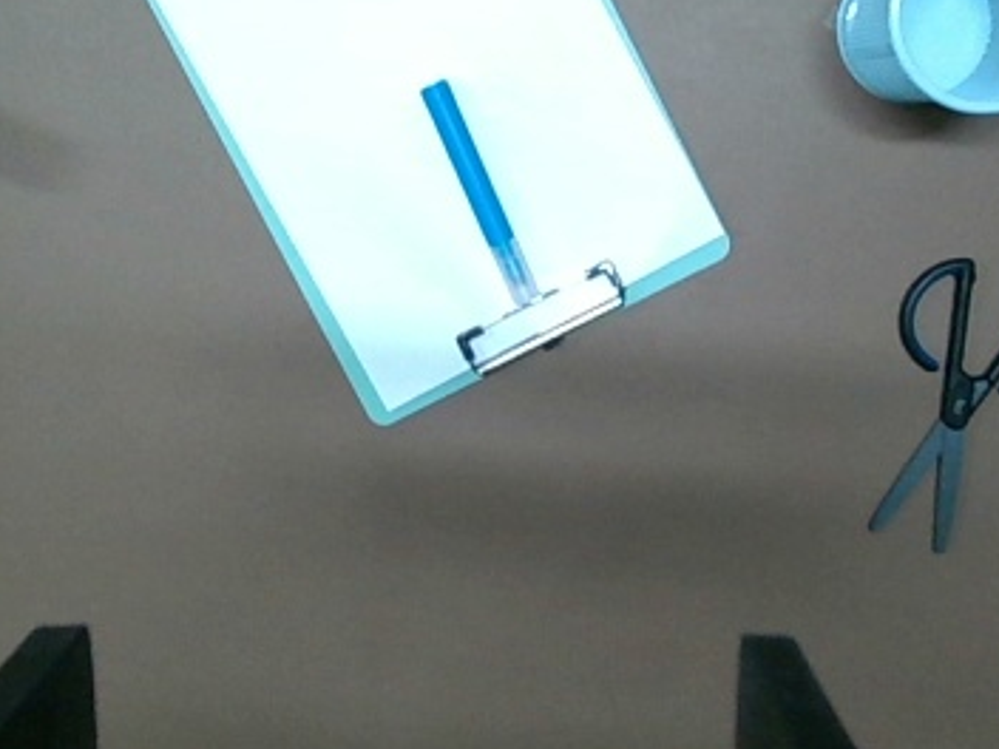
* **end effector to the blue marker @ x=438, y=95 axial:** 43.3 centimetres
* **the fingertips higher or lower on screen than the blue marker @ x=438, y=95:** lower
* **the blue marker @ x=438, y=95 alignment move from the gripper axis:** 1.6 centimetres left, 9.9 centimetres up
